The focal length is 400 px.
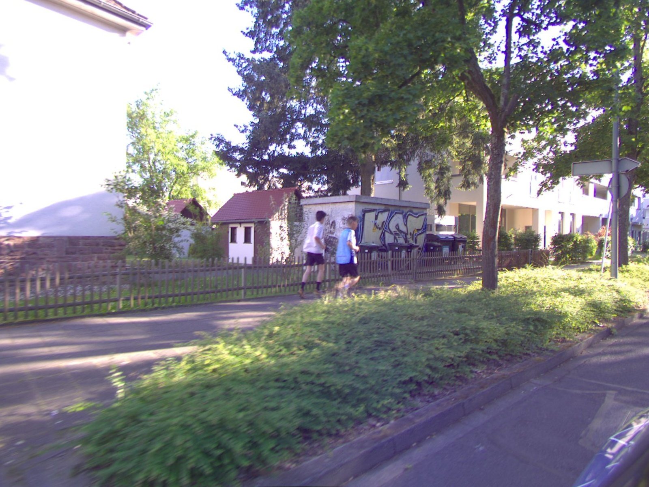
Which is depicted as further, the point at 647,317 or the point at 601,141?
the point at 601,141

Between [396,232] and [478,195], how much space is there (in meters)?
11.2

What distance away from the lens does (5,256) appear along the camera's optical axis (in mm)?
8439

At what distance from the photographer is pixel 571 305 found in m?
7.01

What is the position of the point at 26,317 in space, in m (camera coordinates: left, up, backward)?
(4.66, -1.12, -6.03)

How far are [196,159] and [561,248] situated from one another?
117 ft

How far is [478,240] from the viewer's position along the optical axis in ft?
75.4

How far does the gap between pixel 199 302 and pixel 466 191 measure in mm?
22101

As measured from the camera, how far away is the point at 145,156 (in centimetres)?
3775

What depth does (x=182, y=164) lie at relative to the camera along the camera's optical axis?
119 feet

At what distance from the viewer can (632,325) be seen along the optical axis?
7.62 metres

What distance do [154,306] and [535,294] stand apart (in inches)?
269

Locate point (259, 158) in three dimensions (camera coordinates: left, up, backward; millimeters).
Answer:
(3233, 4050, -19829)

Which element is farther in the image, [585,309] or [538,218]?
[538,218]

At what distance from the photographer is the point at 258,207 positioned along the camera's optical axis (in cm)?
1875

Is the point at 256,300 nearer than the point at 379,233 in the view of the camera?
Yes

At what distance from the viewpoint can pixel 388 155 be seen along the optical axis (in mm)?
21017

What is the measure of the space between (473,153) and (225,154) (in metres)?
12.3

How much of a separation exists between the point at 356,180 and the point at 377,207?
369 inches

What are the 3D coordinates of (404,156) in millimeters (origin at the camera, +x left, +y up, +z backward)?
(-4570, 4823, -23536)

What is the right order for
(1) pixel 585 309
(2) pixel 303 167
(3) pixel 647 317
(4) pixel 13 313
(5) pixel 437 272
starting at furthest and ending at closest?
(2) pixel 303 167 → (5) pixel 437 272 → (3) pixel 647 317 → (1) pixel 585 309 → (4) pixel 13 313

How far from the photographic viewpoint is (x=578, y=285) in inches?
340

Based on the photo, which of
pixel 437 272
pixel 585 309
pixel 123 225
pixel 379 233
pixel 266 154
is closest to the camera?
pixel 585 309
